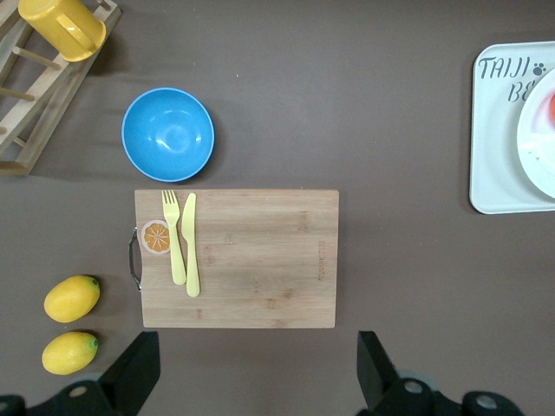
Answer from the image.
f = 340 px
Would tapping the orange at (154, 233) from the right move it closer to the middle of the image? No.
Where should a robot be, left or right of the plate at (536, 123), to push it away from the side edge of the picture it's nearest? Right.
To fill a windowsill from end to end, which would you need a smaller number of, the orange at (154, 233) or the blue bowl at (166, 127)? The blue bowl.
